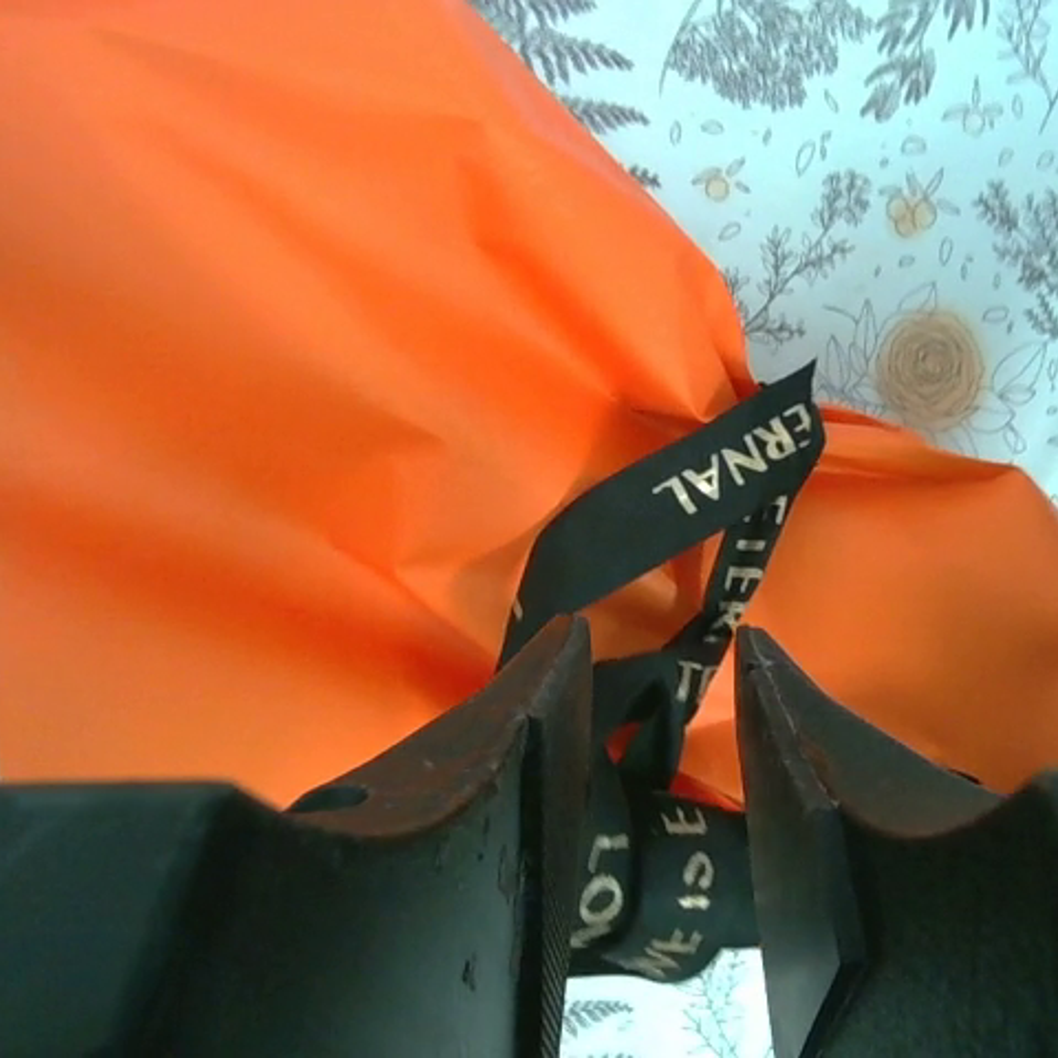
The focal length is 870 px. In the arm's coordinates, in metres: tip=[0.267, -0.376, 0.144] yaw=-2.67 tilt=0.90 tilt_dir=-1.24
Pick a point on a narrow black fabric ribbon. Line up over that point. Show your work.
Narrow black fabric ribbon: at (668, 893)
Spot straight below the gripper: (619, 611)
Gap right in the picture: about 0.008 m
Gap up in the picture: about -0.060 m
Picture right, in the arm's axes = (cos(yaw), sin(yaw)) = (cos(-2.67), sin(-2.67)) = (-0.891, -0.454)
Picture up, in the arm's axes = (-sin(yaw), cos(yaw)) = (0.454, -0.891)
Move = gap right * picture right + gap up * picture up = 0.008 * (-0.891, -0.454) + (-0.060) * (0.454, -0.891) = (-0.034, 0.050) m
Target = tip + move = (0.267, -0.376) + (-0.034, 0.050) = (0.233, -0.326) m
Length of the move = sqrt((-0.034)^2 + 0.050^2) = 0.060 m
Lined up before the move (within 0.02 m)? 0.060 >= 0.02, so no
